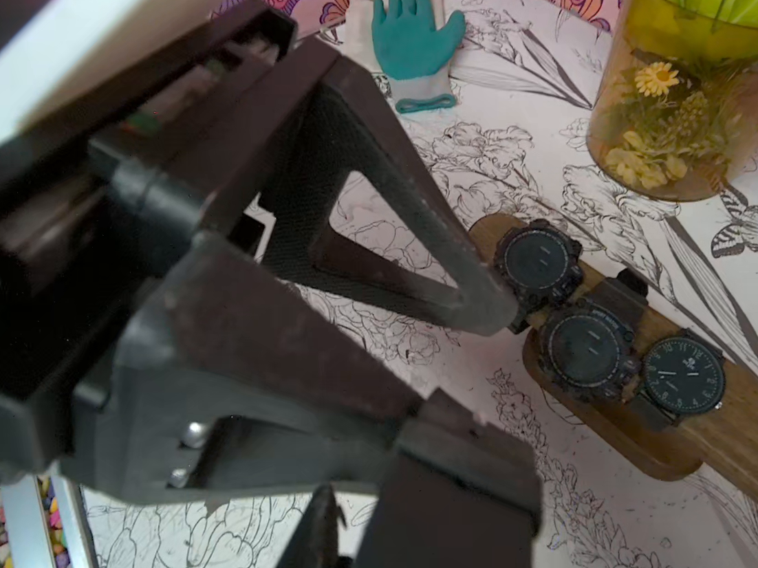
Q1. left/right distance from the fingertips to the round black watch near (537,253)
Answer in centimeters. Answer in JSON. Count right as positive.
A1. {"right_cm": 8.7}

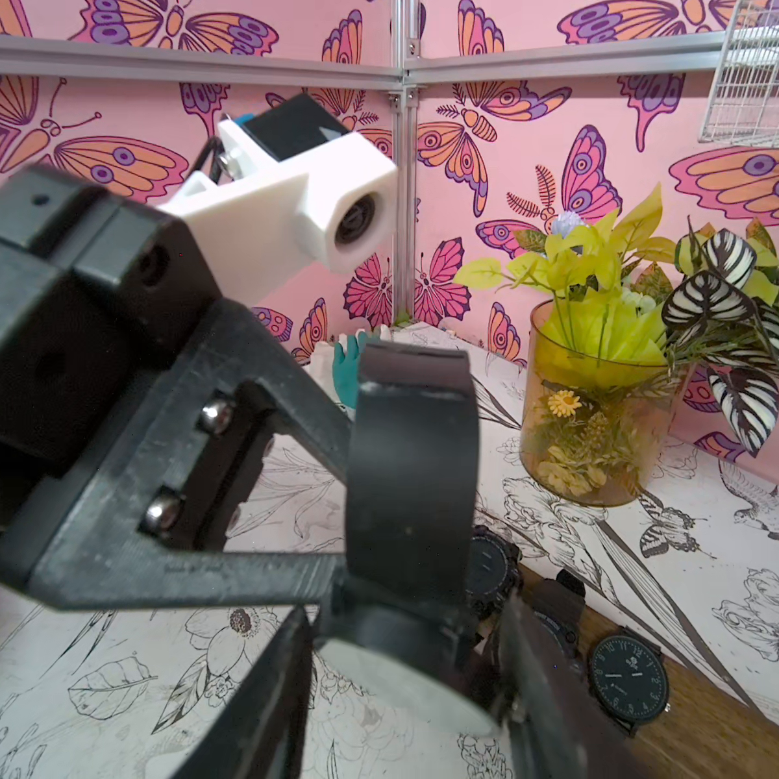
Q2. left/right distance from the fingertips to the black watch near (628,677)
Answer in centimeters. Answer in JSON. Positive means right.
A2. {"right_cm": 12.0}

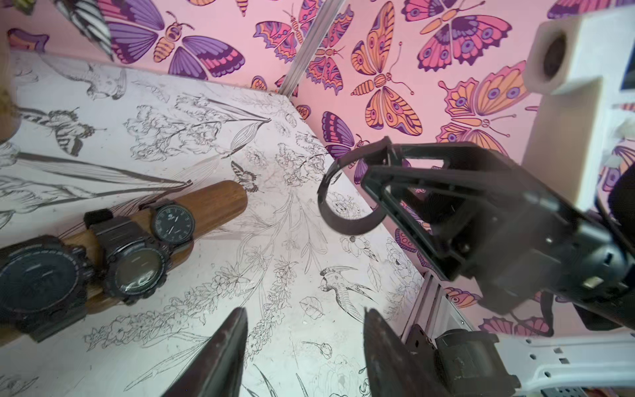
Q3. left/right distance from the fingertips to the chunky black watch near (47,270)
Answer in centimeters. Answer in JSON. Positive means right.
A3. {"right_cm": -18.4}

